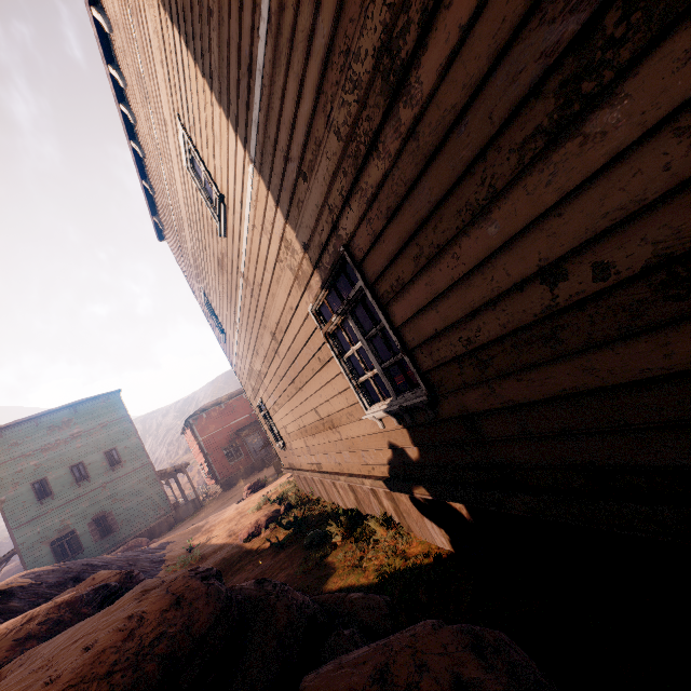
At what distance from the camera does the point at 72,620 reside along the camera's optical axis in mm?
5160

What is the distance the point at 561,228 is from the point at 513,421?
125 centimetres

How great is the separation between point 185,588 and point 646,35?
3.69 metres

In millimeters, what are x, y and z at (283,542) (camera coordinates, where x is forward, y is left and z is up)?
(7461, 1341, -4255)

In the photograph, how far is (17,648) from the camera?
4605 mm

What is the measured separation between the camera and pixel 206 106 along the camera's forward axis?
440 centimetres

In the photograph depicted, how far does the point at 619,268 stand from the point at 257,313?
5874mm

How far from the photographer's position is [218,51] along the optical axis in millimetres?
3500

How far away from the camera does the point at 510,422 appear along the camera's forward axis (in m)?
2.28

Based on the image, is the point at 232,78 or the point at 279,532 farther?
the point at 279,532

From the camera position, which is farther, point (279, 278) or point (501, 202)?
point (279, 278)

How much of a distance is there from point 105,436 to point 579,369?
3063 cm

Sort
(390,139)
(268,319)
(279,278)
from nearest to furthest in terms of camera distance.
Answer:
1. (390,139)
2. (279,278)
3. (268,319)

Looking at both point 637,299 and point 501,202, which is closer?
point 637,299

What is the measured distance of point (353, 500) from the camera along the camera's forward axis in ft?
22.3

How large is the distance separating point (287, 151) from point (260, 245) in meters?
1.85

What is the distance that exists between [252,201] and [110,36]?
637cm

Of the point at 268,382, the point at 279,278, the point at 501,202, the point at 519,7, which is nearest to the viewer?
the point at 519,7

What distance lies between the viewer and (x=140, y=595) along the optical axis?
268cm

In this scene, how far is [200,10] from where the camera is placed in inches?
137

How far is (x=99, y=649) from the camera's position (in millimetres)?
1903

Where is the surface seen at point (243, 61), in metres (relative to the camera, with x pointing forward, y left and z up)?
(3.19, 0.94, 2.63)

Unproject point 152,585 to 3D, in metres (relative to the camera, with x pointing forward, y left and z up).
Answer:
(2.78, 1.55, -1.93)
